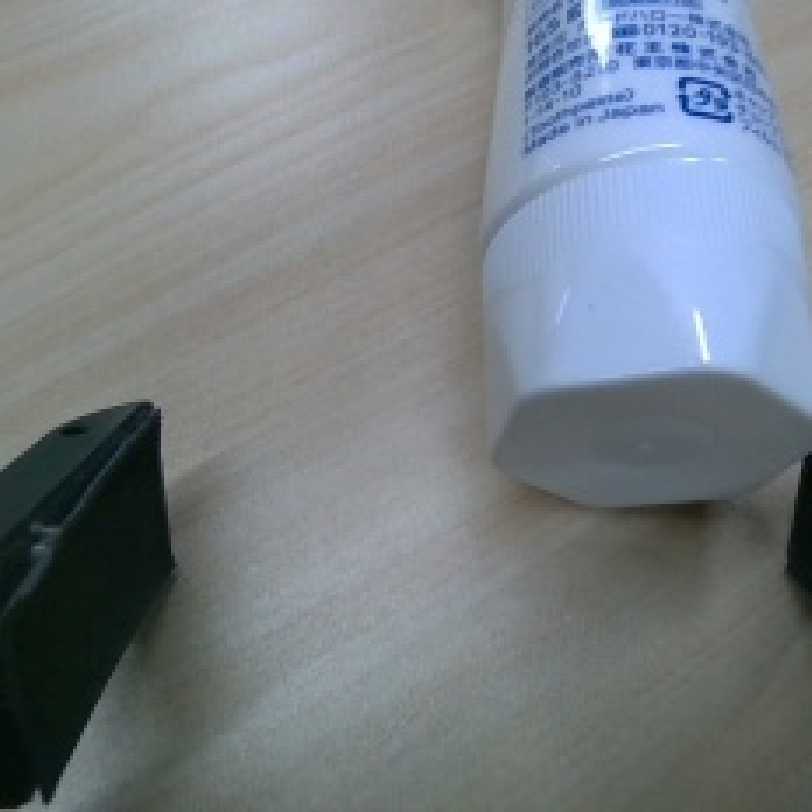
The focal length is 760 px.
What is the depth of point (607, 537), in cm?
10.8
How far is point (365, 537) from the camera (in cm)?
10.7
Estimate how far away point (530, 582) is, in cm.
10.5
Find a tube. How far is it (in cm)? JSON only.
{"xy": [656, 365], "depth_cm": 7.3}
